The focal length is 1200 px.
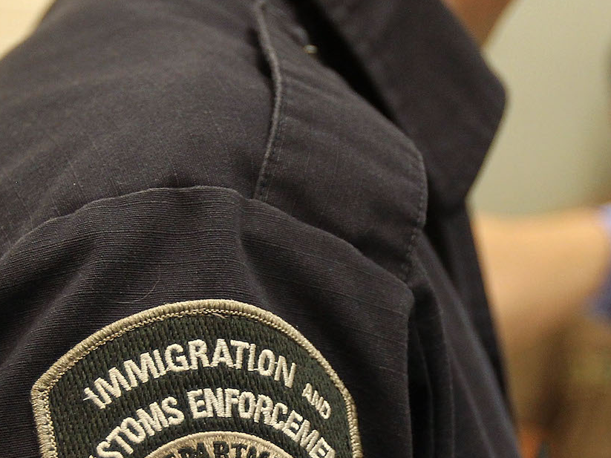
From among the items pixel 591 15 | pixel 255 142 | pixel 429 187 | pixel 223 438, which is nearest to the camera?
pixel 223 438

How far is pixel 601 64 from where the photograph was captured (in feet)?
5.86

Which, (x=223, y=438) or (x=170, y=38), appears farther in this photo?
(x=170, y=38)

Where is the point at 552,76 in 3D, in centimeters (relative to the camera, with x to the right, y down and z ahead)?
(37, -22, 179)

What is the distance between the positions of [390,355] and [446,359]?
4 centimetres

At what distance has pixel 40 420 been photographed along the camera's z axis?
0.36 meters

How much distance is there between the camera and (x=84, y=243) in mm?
381

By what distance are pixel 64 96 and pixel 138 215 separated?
88mm

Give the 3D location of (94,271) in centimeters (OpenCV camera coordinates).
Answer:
(-7, 1, 38)

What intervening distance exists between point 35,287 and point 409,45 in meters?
0.28

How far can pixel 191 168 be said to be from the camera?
41 cm

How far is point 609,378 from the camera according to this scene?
1.50 meters

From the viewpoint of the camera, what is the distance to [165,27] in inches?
19.2

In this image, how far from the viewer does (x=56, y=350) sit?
369mm

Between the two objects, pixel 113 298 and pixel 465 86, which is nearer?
pixel 113 298

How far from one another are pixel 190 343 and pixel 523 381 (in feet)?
3.99

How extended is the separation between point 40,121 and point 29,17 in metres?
1.87

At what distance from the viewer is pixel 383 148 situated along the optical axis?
474mm

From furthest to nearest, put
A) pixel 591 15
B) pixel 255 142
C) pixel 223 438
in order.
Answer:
1. pixel 591 15
2. pixel 255 142
3. pixel 223 438

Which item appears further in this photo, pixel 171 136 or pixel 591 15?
pixel 591 15

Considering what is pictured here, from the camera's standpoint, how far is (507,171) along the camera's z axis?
1.79m

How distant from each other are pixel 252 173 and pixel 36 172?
3.0 inches

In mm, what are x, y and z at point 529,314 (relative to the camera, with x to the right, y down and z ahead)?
(251, 96, 1340)
